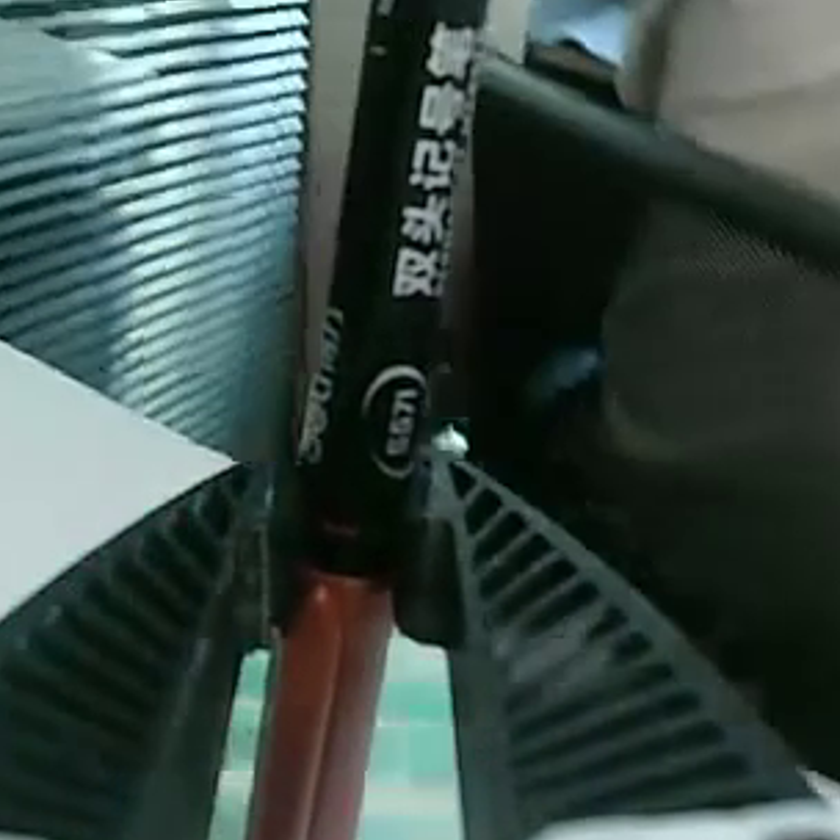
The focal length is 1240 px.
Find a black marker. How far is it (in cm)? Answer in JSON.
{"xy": [407, 120], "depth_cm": 12.3}
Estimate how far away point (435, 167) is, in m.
0.12
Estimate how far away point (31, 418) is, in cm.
64.6
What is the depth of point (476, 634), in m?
0.10
